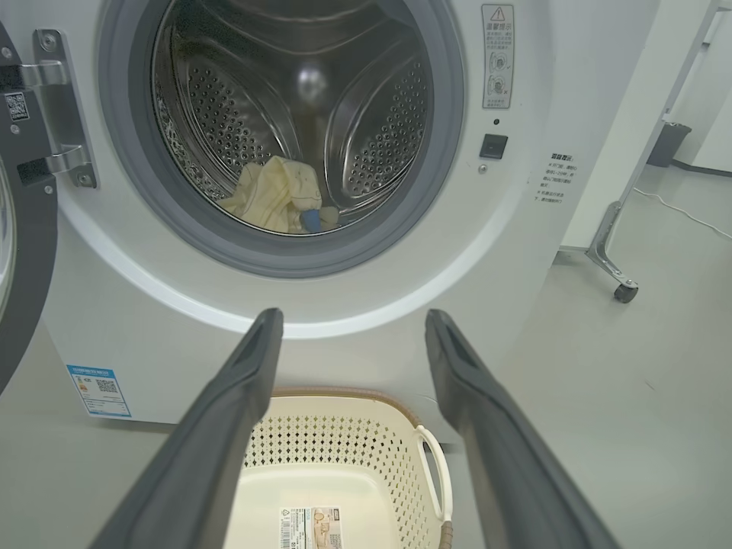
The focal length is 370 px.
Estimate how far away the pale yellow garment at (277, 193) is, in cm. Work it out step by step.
Actual size ≈ 12.6 cm
Endpoints: (238, 180), (319, 207)
Size in pixels = √((319 − 238)² + (207 − 180)²) = 85 px
Depth = focal length × actual size / size in pixels = 370 × 12.6 / 85 = 54.8 cm
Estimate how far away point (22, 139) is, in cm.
27.3
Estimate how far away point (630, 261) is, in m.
1.246
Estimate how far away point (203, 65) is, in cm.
59.8
